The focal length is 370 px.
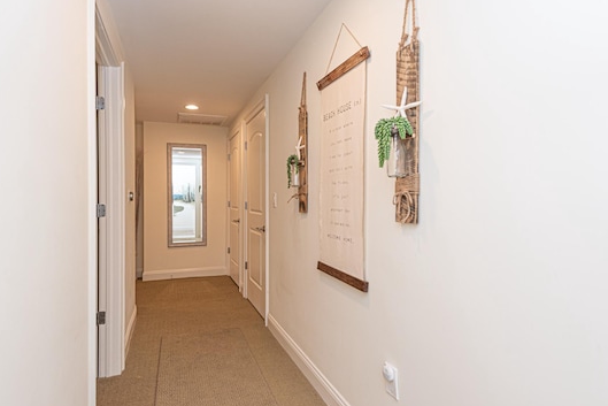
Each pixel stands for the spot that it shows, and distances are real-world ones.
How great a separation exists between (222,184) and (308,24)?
12.2ft

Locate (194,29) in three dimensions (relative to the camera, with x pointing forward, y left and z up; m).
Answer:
(2.49, 0.73, 1.15)

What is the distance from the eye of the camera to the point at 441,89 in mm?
1307

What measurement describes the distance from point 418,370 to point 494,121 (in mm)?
940

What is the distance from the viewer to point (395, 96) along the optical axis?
154 centimetres

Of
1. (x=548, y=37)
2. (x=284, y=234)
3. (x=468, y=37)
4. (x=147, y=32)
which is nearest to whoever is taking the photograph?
(x=548, y=37)

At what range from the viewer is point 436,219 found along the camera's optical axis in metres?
1.33

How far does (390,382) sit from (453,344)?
46cm

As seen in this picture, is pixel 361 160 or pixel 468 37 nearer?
pixel 468 37

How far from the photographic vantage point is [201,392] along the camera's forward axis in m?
2.30

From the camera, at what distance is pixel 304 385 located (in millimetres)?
2401

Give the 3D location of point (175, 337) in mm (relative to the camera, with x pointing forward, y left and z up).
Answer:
(3200, 1111, -1162)

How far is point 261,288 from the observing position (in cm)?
379

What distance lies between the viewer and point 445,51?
4.23 ft

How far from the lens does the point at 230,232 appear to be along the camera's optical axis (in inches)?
220

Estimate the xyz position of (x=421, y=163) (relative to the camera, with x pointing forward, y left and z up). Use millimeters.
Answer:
(1400, -440, 146)

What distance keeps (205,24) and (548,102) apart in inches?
84.3

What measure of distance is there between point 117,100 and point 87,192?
1181 mm

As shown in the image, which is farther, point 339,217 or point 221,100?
point 221,100

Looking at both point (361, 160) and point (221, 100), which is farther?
point (221, 100)

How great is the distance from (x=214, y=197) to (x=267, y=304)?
2697 millimetres

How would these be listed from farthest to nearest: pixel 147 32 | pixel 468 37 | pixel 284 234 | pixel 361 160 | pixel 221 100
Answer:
pixel 221 100 > pixel 284 234 > pixel 147 32 > pixel 361 160 > pixel 468 37

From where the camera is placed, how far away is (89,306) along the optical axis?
1.66m
